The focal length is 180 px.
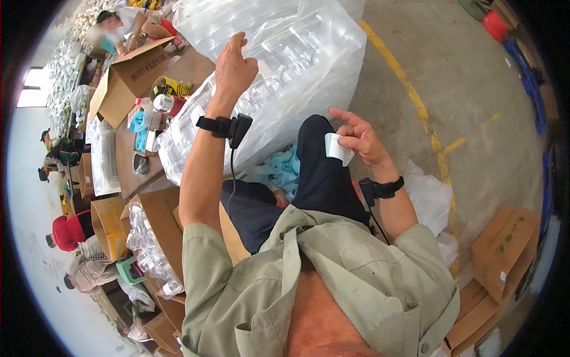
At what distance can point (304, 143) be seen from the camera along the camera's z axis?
58.8 cm

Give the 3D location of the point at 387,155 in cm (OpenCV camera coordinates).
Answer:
(22.6, -4.3, 36.5)

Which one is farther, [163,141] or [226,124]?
[163,141]

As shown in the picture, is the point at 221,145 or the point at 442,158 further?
the point at 442,158

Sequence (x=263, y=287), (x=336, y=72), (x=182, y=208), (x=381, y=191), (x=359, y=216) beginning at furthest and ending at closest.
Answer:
1. (x=359, y=216)
2. (x=336, y=72)
3. (x=381, y=191)
4. (x=182, y=208)
5. (x=263, y=287)

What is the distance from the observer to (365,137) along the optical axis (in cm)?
36.0

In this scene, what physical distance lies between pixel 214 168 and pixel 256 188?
53.8 centimetres

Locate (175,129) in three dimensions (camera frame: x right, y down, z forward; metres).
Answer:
(-0.319, -0.128, 0.442)

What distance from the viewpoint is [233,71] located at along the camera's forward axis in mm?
273

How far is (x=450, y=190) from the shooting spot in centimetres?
70.2

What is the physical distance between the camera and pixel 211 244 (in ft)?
0.853

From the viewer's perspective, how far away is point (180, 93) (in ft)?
2.274

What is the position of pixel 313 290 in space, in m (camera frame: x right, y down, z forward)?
(0.038, 0.167, 0.224)

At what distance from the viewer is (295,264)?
0.762ft

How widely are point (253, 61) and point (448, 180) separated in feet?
4.106

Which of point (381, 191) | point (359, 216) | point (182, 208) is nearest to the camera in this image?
point (182, 208)

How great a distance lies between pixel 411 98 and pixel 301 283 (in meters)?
1.176

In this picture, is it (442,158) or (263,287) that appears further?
(442,158)

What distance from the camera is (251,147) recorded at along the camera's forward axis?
0.460 metres

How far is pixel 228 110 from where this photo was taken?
0.974ft

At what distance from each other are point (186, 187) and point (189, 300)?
0.633ft

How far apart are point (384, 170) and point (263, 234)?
1.373 ft

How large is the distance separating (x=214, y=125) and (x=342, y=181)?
0.403 meters
